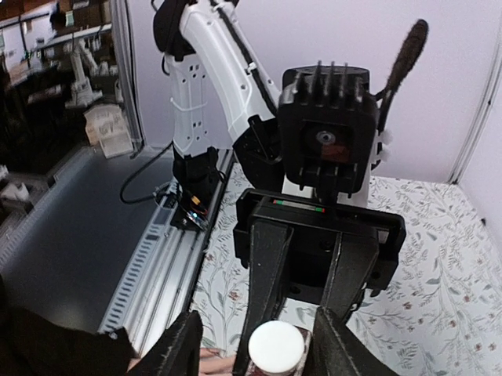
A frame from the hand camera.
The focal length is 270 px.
Prompt: For alignment with the white cap seen at <276, 344>, what lateral step should the arm take in meters?
Response: For the white cap seen at <276, 344>: 0.005 m to the right.

